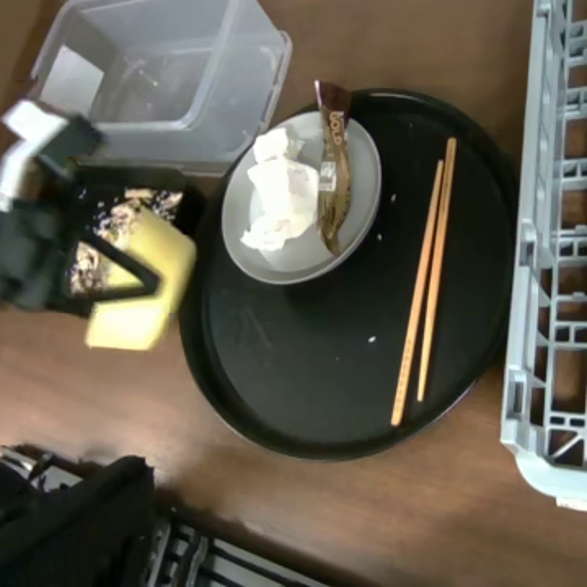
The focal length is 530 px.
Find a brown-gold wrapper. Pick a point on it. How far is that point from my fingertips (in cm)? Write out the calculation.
Where the fingertips would meet: at (372, 486), depth: about 9.5 cm
Brown-gold wrapper: at (331, 155), depth: about 51.7 cm
Ahead = object depth - fingertip depth = 51.7 - 9.5 = 42.2 cm
Right of the fingertips: about -4.0 cm
Down from the fingertips: about -16.8 cm
Total distance = sqrt(ahead^2 + right^2 + down^2) = sqrt(42.2^2 + (-4.0)^2 + (-16.8)^2) = 45.6 cm
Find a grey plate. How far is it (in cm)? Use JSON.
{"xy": [366, 193], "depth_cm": 49.9}
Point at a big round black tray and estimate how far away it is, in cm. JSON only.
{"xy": [313, 375], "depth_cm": 49.0}
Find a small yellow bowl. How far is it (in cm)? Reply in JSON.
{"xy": [131, 326], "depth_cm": 42.6}
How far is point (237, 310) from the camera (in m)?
0.55
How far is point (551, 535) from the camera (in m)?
0.38
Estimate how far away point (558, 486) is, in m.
0.35
